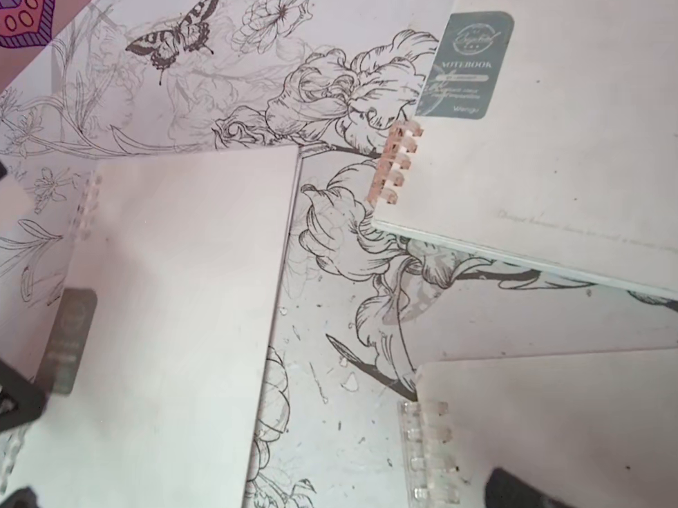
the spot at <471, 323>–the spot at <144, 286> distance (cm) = 18
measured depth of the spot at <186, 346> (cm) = 24
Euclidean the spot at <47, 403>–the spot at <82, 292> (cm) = 6
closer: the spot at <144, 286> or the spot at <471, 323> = spot at <471, 323>
